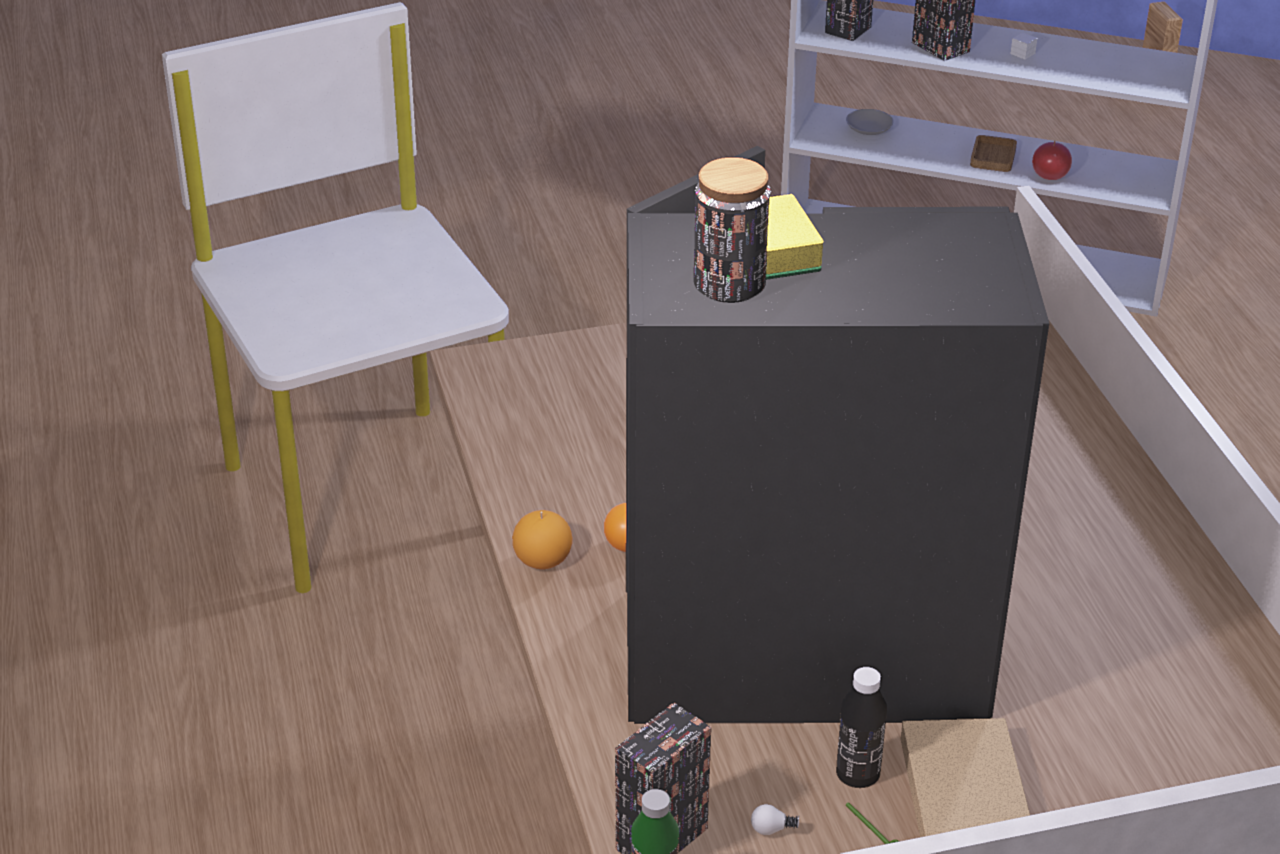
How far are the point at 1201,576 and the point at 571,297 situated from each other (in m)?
1.897

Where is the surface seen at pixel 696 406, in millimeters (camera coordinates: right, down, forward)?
(62, -22, 2375)

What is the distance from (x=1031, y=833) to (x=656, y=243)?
80.3 centimetres

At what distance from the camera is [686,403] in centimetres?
237.2

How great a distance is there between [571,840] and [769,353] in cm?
123.4

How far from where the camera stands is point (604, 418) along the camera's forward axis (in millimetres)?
3163

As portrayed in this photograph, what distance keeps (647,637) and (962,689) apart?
1.286ft

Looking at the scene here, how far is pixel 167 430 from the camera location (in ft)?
13.553

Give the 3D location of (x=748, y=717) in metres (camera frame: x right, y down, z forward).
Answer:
(0.133, 0.355, 2.661)

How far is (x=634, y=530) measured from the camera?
2484 millimetres

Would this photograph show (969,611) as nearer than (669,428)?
No

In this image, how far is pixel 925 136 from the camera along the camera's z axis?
4539mm

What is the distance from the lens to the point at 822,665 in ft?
8.564

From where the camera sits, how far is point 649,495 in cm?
244.9

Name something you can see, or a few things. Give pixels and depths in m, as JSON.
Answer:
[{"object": "box", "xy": [667, 769], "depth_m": 2.393}, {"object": "sponge", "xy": [791, 240], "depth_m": 2.372}]

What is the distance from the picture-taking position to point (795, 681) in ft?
8.614

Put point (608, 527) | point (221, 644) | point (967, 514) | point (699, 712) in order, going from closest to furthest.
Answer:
point (967, 514) < point (699, 712) < point (608, 527) < point (221, 644)

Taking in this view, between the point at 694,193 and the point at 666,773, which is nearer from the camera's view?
the point at 666,773
